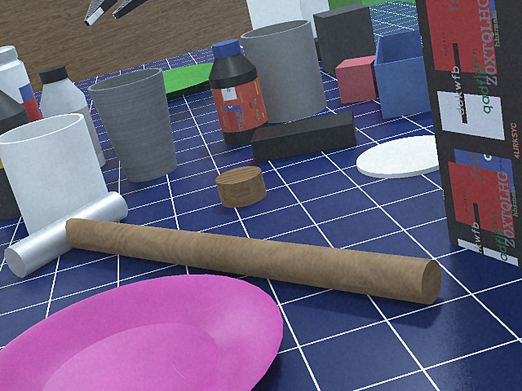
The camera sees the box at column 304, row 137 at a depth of sixty-eight centimetres.
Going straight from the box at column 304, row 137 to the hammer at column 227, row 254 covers twenty-four centimetres.
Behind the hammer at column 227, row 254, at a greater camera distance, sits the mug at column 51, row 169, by fourteen centimetres.
